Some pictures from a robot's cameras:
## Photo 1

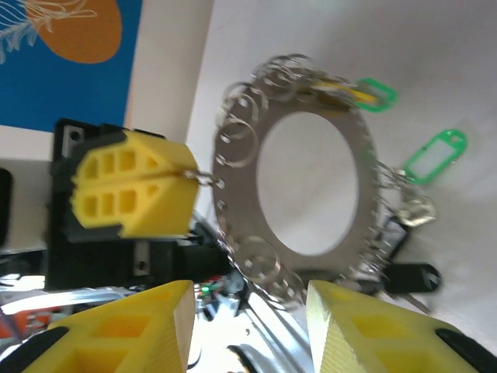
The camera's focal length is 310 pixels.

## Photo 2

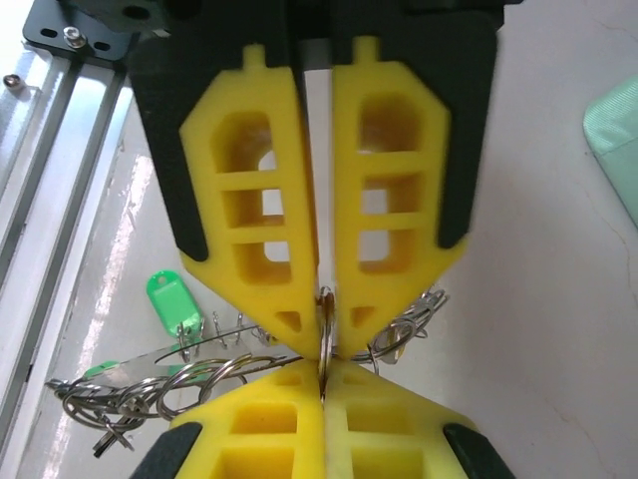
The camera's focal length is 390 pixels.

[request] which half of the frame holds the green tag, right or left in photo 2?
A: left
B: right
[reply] A: left
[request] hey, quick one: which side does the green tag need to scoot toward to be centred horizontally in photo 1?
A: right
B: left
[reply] B: left
